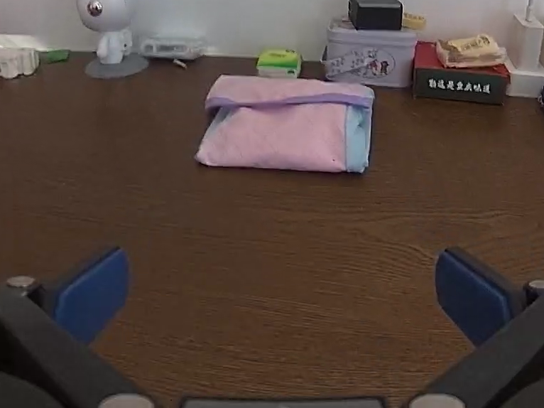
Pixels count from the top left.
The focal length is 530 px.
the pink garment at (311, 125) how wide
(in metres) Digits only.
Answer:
0.143
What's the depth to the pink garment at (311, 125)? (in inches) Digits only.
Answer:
18.0
